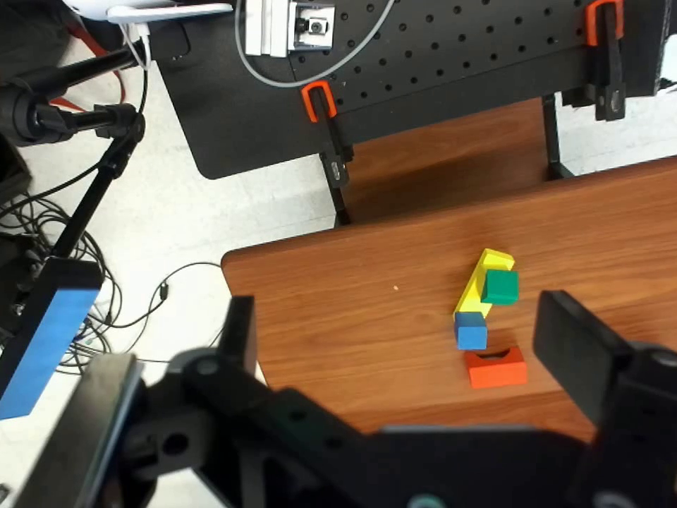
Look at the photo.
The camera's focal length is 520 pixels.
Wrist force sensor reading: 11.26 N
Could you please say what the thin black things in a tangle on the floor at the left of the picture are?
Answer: Black cables
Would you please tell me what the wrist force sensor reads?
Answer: 11.26 N
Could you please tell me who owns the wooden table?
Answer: I'm sorry, but the photo can't show who owns the wooden table.
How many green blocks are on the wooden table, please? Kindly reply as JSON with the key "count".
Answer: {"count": 1}
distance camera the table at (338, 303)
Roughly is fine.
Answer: About 621 mm.
